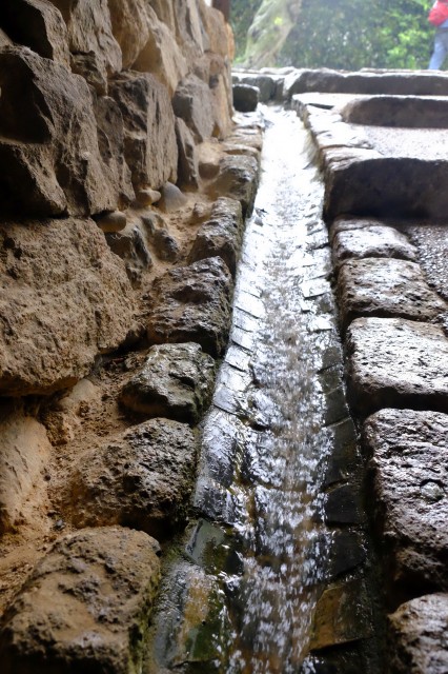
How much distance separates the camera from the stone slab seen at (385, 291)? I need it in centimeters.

about 188.3 cm

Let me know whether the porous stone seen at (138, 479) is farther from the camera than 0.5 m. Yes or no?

yes

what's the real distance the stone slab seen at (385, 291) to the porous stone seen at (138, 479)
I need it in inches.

about 34.5 in

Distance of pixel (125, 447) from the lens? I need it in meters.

about 1.347 m

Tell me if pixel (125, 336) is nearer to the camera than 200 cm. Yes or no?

yes

